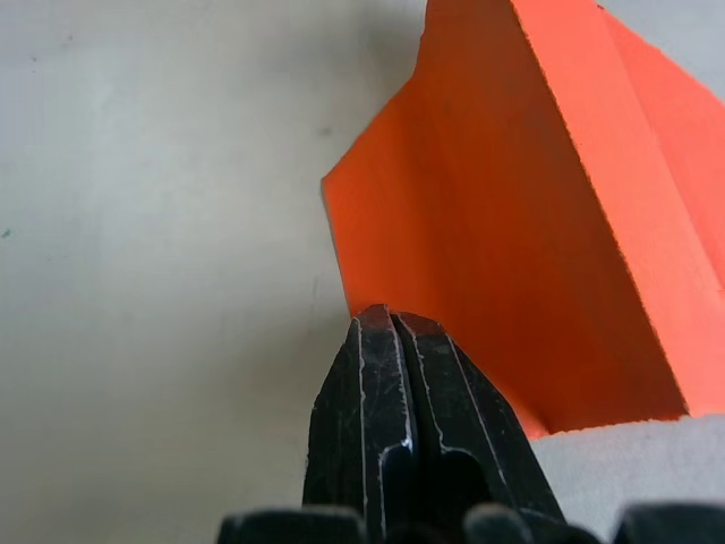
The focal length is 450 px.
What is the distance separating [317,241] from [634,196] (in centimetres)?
7.3

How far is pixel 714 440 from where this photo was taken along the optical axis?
9.7 centimetres

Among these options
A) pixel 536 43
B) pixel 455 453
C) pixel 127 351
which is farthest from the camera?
pixel 127 351

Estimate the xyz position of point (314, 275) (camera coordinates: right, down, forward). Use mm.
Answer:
(-12, 2, 114)

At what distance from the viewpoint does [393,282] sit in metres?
0.11

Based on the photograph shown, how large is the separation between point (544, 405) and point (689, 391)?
0.03 metres

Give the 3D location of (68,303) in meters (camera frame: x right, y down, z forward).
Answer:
(-0.074, 0.009, 0.111)

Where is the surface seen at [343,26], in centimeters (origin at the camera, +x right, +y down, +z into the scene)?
(-0.6, -8.0, 14.6)

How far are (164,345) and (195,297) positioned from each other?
0.01m

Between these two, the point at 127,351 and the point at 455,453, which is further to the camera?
the point at 127,351

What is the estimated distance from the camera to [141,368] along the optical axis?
0.345 ft

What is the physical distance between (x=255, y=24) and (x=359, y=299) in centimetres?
10.2

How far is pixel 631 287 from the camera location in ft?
0.22

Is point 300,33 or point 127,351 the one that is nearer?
point 127,351

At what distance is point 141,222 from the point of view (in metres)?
0.12

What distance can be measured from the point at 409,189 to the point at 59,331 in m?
0.10

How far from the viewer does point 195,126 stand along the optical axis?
5.16 inches

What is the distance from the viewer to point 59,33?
143 mm

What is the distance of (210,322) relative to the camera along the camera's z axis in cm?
10.9

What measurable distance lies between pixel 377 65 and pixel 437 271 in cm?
7.4

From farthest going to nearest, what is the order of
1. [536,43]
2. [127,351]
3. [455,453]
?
1. [127,351]
2. [536,43]
3. [455,453]

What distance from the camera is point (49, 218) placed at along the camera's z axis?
0.392ft
